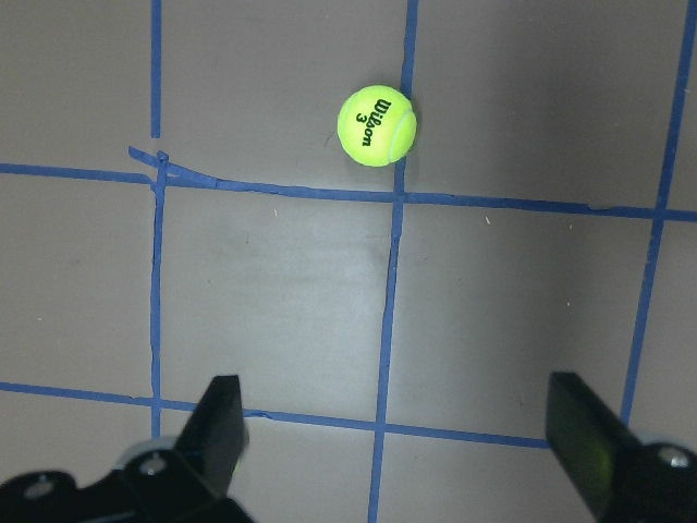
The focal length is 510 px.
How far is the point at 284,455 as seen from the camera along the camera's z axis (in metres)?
0.541

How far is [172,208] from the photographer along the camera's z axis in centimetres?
50.3

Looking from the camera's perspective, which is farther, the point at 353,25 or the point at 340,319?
the point at 340,319

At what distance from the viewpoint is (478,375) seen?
507mm

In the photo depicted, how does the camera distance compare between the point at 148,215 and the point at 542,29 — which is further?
the point at 148,215

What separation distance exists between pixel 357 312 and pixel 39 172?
34.7cm

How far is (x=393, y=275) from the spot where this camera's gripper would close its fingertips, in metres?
0.339

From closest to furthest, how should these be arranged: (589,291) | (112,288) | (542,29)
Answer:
(542,29)
(589,291)
(112,288)

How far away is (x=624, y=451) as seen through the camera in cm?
10.7

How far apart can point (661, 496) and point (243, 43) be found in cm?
47.9

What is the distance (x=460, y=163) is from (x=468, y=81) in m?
0.074

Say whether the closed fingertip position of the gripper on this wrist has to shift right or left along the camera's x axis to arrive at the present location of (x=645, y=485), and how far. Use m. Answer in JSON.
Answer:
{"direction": "right", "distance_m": 0.040}

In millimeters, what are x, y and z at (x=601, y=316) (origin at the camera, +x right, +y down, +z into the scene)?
(233, 54, 487)

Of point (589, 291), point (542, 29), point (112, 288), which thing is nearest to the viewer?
point (542, 29)

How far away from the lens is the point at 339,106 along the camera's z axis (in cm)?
47.3

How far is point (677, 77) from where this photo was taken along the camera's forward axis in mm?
444

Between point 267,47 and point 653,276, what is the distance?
0.418 metres

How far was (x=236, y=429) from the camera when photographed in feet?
0.451

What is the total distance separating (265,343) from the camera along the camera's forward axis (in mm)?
520

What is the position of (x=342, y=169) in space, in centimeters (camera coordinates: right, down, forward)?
(-1.4, -8.5, 48.2)

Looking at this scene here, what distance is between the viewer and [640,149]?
45.7 cm

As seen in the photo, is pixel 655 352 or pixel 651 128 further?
pixel 655 352

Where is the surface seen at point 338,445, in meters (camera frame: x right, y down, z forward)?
(-0.020, 0.194, 0.533)

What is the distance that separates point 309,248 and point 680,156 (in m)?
0.349

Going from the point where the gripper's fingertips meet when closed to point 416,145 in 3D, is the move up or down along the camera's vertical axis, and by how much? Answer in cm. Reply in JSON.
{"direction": "up", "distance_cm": 14.5}

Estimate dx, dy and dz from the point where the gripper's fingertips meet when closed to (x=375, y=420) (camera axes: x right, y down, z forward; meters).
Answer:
(0.007, 0.127, 0.366)

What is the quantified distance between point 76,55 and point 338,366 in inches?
15.50
